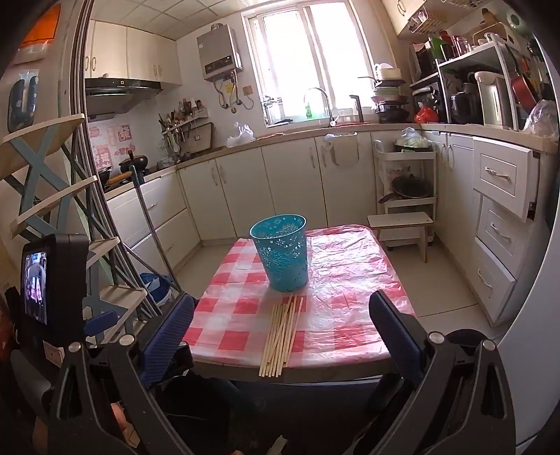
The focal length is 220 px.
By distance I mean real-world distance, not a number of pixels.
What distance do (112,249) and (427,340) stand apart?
65.1 centimetres

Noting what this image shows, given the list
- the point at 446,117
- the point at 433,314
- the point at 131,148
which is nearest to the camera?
the point at 433,314

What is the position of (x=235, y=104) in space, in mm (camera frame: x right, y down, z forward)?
(-437, -1225, 1735)

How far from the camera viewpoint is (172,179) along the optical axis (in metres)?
1.519

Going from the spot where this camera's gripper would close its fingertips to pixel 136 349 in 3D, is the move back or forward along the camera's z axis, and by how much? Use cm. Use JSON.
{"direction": "back", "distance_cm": 6.7}

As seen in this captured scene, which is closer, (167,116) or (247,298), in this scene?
(247,298)

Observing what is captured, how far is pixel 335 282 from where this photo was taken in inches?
20.01

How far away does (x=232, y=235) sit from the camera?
1763mm

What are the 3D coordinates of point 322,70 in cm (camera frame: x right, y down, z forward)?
(36.7, -147.4, 150.2)

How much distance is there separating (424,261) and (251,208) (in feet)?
4.114

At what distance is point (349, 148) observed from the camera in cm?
116.1

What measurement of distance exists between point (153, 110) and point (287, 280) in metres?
2.370

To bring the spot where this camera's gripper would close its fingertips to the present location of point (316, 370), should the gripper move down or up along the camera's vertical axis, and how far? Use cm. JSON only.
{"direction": "down", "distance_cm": 19.4}

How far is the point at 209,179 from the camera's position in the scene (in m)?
1.563

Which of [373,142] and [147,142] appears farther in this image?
[147,142]

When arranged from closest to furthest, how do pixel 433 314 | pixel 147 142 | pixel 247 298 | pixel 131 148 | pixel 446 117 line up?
pixel 247 298
pixel 433 314
pixel 446 117
pixel 131 148
pixel 147 142

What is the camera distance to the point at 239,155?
4.715 ft

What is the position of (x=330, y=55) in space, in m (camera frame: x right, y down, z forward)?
(0.440, -1.628, 1.415)

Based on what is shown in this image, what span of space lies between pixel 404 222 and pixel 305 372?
100.8 centimetres

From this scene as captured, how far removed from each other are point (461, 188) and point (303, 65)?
5.415 feet

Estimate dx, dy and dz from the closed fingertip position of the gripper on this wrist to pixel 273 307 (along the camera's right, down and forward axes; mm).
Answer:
(-21, 131, 342)

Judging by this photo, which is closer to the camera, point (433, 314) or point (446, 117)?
point (433, 314)

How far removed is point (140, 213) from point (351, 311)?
1364 millimetres

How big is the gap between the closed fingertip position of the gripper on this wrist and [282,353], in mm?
284

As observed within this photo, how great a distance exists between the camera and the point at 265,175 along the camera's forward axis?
1472mm

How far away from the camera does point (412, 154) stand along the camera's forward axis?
0.970 meters

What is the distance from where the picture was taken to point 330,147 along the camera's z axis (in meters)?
1.205
